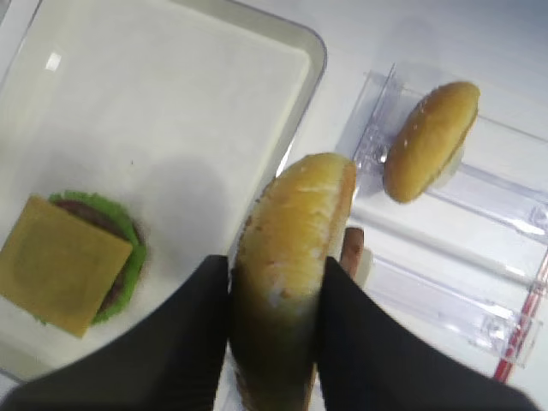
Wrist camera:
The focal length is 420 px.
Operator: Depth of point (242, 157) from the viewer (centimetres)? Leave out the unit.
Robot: 36.1
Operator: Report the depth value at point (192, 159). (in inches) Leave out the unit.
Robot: 14.4
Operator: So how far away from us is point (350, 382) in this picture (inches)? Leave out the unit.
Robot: 2.9
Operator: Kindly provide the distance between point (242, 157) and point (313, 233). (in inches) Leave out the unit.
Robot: 10.2
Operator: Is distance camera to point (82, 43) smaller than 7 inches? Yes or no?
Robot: No.
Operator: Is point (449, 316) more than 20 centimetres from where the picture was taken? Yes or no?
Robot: Yes.
